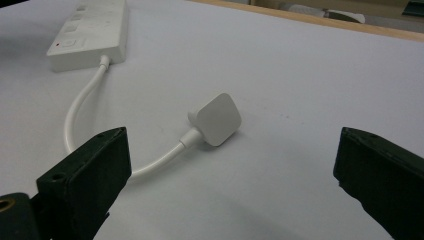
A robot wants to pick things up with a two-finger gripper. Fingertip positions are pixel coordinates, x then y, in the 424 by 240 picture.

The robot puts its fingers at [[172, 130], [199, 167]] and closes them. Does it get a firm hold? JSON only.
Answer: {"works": true}

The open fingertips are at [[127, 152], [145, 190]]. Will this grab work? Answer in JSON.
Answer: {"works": false, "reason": "off_balance"}

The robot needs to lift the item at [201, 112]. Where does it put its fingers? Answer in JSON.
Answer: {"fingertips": [[177, 114], [229, 165]]}

